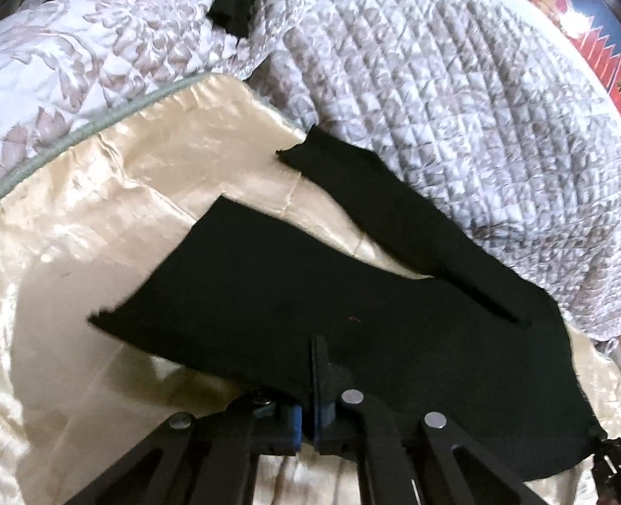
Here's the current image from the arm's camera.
nearer the camera, the surface at (251, 402) or the surface at (244, 311) = the surface at (251, 402)
measured depth of the surface at (254, 219) = 19.0 cm
depth at the surface at (277, 75) = 33.0 cm
the surface at (432, 101) camera range = 33.2 cm
